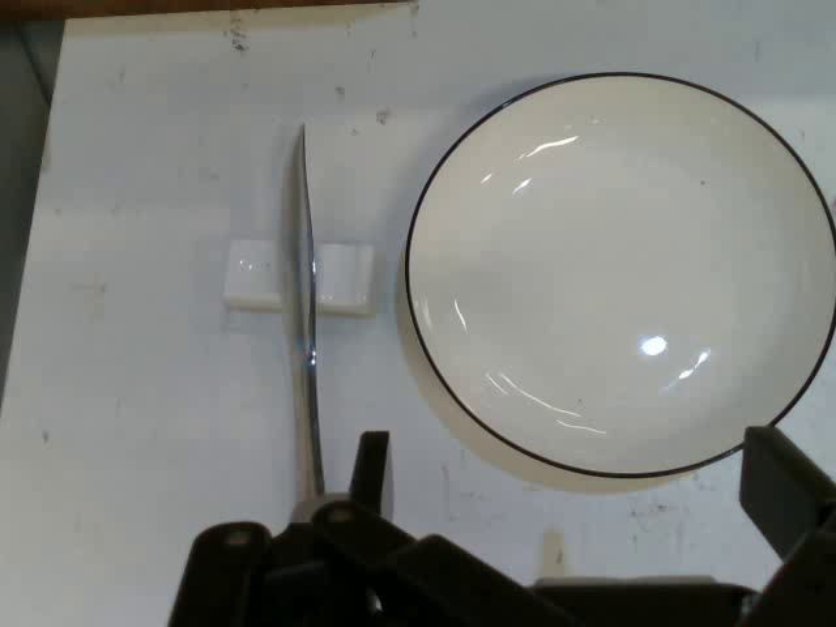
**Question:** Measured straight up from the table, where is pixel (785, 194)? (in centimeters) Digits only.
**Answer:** 2.2

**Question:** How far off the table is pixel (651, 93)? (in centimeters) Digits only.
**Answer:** 3.0

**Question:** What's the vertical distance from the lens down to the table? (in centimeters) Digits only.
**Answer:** 36.5

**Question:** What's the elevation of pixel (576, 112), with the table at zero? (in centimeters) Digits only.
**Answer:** 2.3

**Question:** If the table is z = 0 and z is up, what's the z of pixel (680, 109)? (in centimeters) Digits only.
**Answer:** 2.7

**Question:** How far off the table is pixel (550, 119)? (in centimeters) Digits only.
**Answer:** 2.3

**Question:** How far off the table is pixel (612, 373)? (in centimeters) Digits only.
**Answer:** 0.0

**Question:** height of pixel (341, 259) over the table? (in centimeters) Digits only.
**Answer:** 1.7

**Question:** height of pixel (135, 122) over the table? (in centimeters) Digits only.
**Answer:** 0.0

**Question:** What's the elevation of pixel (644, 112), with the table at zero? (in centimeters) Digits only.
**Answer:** 2.3

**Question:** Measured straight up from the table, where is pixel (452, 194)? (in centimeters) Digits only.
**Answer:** 2.5

